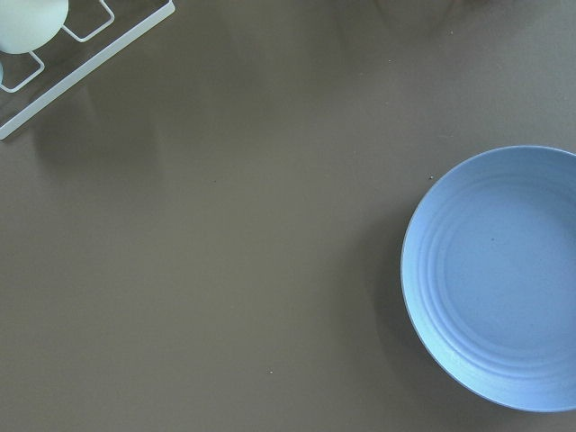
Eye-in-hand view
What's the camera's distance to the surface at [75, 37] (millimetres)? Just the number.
434
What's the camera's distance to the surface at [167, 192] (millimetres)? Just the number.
412
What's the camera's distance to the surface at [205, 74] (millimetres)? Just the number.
427
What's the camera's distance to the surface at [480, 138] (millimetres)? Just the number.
401
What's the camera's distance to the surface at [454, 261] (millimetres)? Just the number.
383
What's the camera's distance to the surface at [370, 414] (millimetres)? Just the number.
372
